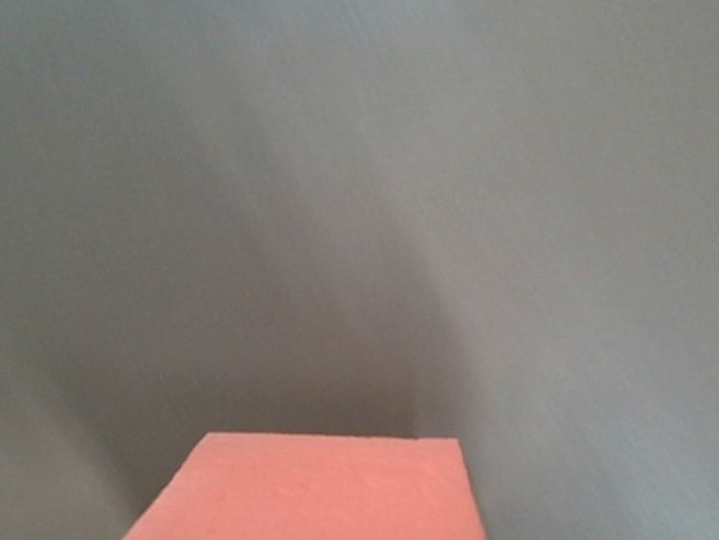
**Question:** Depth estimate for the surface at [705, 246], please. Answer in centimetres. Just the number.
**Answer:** 17.6

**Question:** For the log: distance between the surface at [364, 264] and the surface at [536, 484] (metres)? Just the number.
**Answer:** 0.073

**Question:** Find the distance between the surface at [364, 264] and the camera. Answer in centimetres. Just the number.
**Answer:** 18.2

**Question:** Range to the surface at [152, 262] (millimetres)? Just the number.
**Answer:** 185

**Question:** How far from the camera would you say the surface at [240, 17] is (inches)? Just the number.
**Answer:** 7.1

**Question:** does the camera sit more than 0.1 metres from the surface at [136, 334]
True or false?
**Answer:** true

